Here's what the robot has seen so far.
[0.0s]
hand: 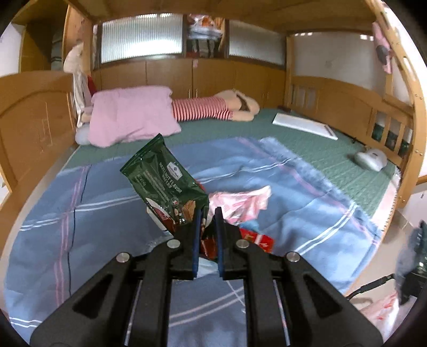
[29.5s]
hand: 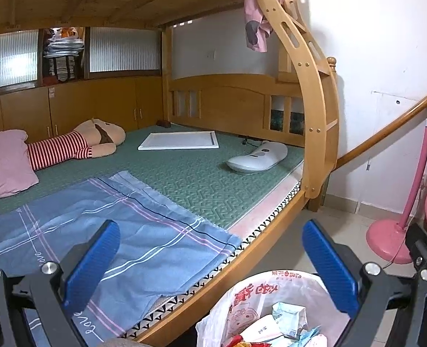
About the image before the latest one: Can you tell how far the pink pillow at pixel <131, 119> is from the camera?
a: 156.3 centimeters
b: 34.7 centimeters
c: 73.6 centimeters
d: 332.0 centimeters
c
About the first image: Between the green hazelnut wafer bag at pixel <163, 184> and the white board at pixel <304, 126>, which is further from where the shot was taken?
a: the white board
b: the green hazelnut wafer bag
a
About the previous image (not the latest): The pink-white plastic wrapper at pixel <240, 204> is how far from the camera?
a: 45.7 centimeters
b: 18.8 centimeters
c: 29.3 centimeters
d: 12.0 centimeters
c
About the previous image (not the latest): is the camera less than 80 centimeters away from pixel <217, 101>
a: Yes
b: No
b
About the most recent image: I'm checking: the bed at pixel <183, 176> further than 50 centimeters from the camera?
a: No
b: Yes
b
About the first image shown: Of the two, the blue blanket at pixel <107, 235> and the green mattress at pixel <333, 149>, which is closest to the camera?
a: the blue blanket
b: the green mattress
a
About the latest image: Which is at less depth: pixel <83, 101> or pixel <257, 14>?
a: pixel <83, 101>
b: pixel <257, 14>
b
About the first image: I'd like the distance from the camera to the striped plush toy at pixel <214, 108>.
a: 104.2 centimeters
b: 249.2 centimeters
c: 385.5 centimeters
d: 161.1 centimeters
a
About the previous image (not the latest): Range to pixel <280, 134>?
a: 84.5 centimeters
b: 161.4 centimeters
a
